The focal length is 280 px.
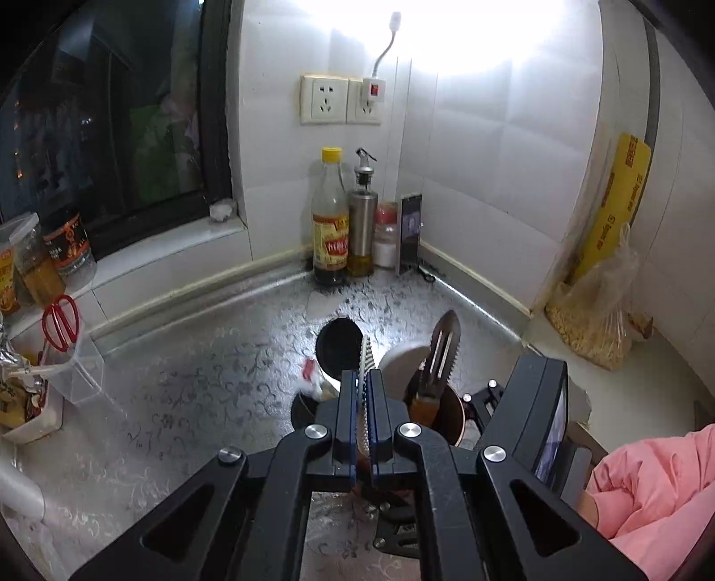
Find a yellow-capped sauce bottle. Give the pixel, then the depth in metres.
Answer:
(330,223), 0.446 metres

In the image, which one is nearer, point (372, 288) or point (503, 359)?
point (503, 359)

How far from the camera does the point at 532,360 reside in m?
0.13

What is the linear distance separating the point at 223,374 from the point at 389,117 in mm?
553

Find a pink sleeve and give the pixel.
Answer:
[657, 491]

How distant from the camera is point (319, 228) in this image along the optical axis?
455mm

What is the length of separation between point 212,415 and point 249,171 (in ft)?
1.20

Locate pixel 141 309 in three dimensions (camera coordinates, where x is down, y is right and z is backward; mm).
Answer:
(4, -369, -372)

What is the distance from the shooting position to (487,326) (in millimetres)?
475

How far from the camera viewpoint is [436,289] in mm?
548

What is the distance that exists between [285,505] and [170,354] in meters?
0.43

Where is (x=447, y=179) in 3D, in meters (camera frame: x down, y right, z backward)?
(-0.245, 0.178, -0.474)

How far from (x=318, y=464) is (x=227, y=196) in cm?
52.8

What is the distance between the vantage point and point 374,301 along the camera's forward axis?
0.50 meters

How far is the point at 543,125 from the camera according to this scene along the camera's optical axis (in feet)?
0.92

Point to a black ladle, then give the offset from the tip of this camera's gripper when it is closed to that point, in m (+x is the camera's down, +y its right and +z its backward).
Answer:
[339,342], offset (-0.013, -0.010, -0.043)

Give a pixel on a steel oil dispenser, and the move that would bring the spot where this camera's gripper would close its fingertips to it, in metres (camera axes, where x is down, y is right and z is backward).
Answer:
[362,223], offset (-0.190, 0.012, -0.367)

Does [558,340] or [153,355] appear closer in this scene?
[153,355]

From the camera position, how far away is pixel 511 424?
0.11m

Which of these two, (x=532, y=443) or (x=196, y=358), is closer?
(x=532, y=443)

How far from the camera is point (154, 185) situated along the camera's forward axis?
0.39 metres
